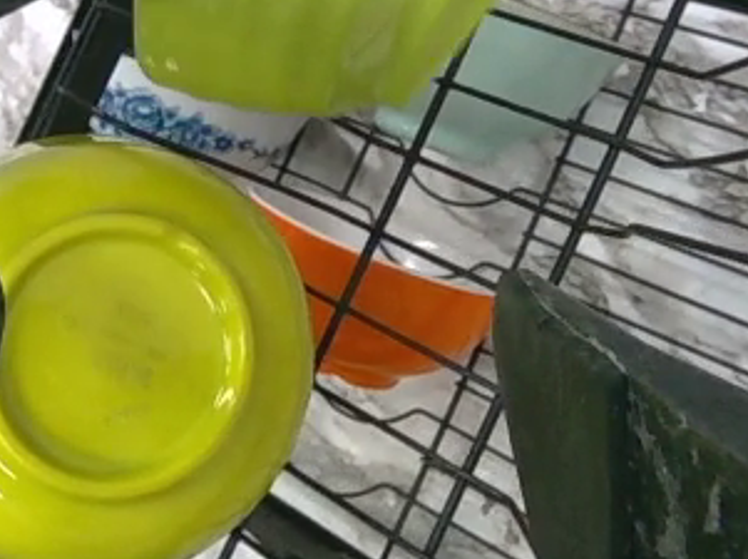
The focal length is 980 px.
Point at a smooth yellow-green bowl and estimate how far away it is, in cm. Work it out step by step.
Position in the image: (157, 354)
Endpoints: (27, 145), (182, 557)
Size in pixels = √((182 - 27)² + (557 - 145)²) = 440 px
Actual size ≈ 9.6 cm
Depth = focal length × actual size / size in pixels = 980 × 9.6 / 440 = 21.4 cm
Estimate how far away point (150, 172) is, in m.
0.22
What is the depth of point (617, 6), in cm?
45.2
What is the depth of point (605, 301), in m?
0.42
